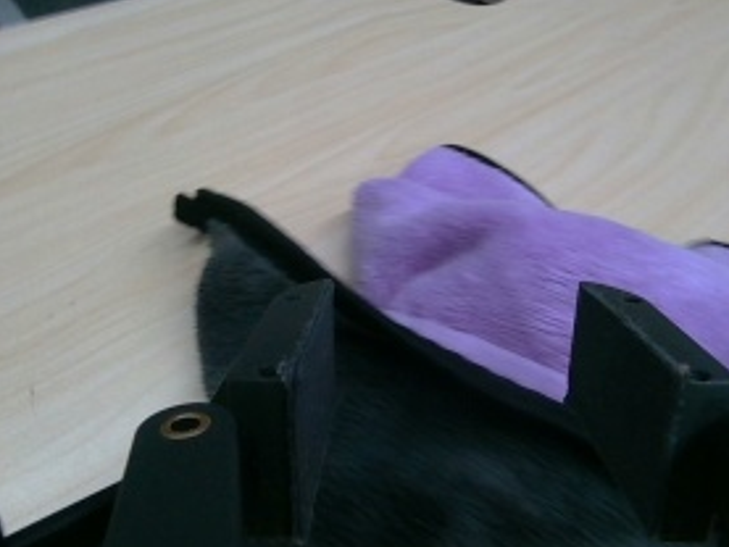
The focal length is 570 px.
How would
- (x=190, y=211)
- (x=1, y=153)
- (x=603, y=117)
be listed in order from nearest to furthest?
(x=190, y=211) → (x=1, y=153) → (x=603, y=117)

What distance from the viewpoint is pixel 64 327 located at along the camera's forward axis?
0.200 m

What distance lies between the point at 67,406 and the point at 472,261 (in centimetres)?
13.8

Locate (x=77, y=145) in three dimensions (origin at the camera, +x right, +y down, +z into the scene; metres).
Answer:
(-0.123, -0.055, 0.255)

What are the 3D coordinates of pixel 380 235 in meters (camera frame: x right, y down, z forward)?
(0.006, -0.014, 0.207)

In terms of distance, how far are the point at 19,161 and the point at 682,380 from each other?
26.2 cm

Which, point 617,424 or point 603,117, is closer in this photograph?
point 617,424

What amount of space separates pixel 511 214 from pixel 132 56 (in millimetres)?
214

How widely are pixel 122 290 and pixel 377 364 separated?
0.324 feet

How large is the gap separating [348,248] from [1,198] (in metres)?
0.137

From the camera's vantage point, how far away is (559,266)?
18.5cm

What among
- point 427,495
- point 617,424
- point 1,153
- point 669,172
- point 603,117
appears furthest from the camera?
point 603,117

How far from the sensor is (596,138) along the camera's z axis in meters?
0.285

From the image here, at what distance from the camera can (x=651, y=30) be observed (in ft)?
1.176

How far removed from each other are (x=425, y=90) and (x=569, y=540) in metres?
0.230

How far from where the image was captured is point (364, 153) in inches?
10.42

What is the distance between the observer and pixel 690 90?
319 millimetres

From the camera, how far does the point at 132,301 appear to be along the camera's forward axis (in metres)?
0.208

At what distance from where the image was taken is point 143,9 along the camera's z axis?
327mm

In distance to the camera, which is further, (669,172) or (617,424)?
(669,172)

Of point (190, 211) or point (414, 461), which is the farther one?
point (190, 211)

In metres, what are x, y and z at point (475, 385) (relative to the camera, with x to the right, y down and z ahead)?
(0.032, 0.033, 0.164)

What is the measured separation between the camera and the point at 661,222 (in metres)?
0.251
